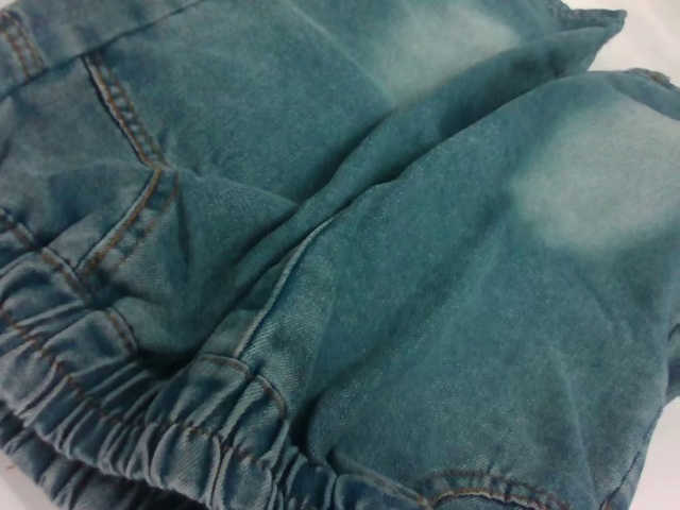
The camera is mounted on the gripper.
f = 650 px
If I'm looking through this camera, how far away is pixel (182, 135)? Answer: Approx. 11.0 inches
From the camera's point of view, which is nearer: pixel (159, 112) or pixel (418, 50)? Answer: Pixel (159, 112)
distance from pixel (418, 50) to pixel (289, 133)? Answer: Approx. 5.0 inches
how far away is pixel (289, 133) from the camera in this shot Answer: Approx. 12.3 inches
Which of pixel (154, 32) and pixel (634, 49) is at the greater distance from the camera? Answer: Pixel (634, 49)
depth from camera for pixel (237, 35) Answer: Approx. 12.5 inches
